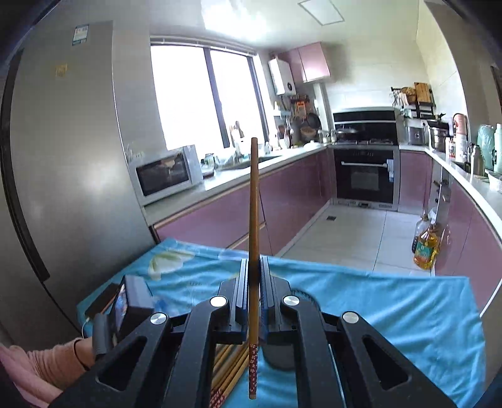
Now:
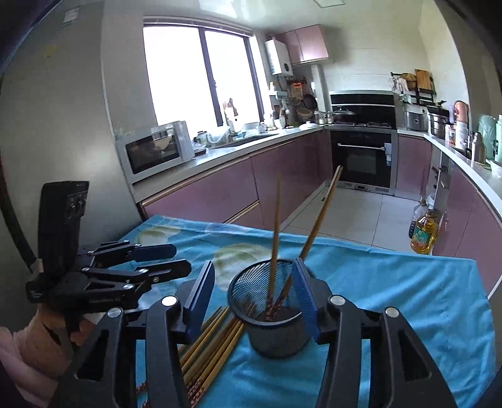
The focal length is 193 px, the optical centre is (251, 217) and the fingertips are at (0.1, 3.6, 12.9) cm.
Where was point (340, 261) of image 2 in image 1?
[341, 285]
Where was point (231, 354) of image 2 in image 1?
[246, 367]
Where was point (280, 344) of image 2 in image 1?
[285, 358]
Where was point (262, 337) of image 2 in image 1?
[271, 352]
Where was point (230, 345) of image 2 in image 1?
[246, 360]
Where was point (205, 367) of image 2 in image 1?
[225, 379]
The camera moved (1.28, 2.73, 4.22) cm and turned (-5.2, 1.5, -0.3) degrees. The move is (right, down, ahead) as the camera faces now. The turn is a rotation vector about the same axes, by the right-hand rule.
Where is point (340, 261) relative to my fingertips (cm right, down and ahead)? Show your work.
In image 1: (341, 285)
Lens distortion: too large to triangulate
Depth ≈ 30.9 cm
Right of the camera ≈ 15.6 cm
Down from the camera ≈ 7.8 cm
From the fingertips = (right, down, depth) - fingertips = (15.6, 7.8, 30.9) - (0.1, 3.6, 12.9) = (15.5, 4.2, 18.0) cm
Between the fingers? no
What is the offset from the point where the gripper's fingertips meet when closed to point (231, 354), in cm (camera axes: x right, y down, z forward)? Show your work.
In image 1: (246, 367)
Lens distortion: too large to triangulate
Depth ≈ 20.5 cm
Right of the camera ≈ -2.7 cm
Down from the camera ≈ 18.0 cm
From the fingertips = (right, down, depth) - fingertips = (-2.7, 18.0, 20.5) - (0.1, 3.6, 12.9) = (-2.8, 14.4, 7.6) cm
Between the fingers? no
